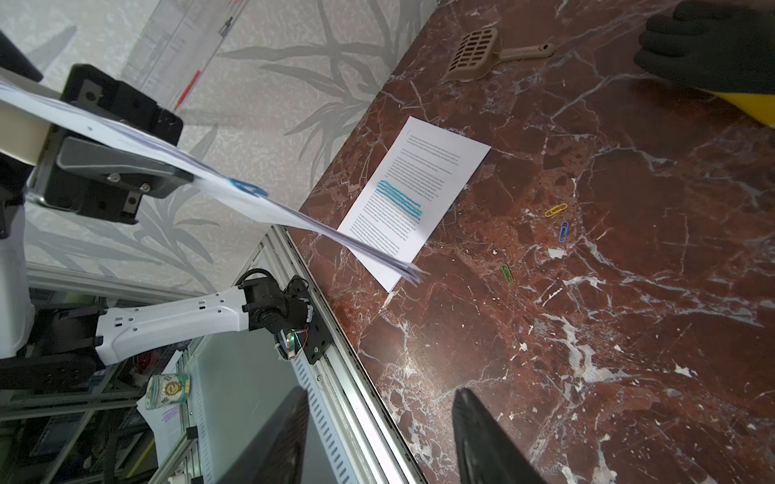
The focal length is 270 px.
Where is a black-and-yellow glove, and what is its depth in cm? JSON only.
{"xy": [700, 59], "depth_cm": 30.8}
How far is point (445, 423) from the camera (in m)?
0.385
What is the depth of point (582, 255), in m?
0.349
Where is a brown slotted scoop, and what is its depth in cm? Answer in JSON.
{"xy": [480, 53], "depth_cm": 50.9}
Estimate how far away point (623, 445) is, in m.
0.281
